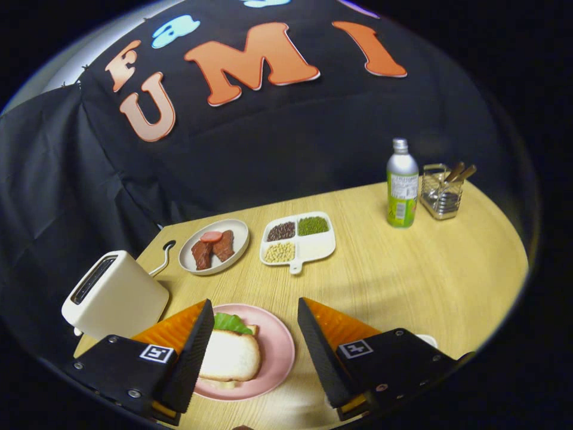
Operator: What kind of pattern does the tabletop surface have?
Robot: Light wood grain
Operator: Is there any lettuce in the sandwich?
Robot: Yes
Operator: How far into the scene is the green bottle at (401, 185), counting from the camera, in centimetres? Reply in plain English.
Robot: It's roughly 30.4 cm from the lens.
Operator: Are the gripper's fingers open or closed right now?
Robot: Open
